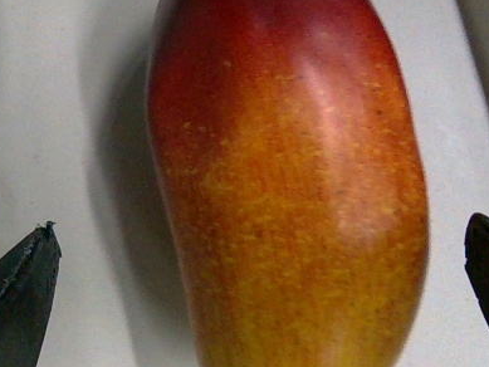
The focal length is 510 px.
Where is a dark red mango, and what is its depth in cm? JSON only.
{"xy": [291, 170], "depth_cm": 9.3}
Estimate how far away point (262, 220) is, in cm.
9.1
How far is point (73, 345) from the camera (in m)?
0.137
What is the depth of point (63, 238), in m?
0.144
